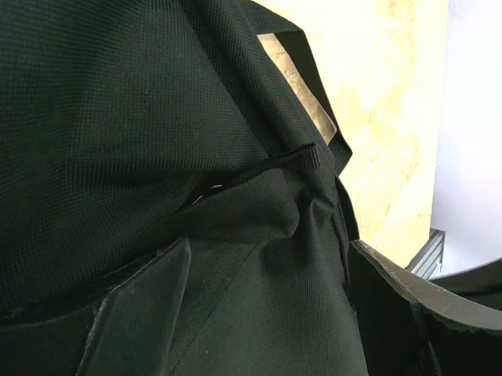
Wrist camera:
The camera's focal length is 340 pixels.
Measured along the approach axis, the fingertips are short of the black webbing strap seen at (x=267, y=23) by 16 cm.
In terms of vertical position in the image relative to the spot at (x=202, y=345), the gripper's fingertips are further up.
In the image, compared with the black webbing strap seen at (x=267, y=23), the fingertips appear lower.
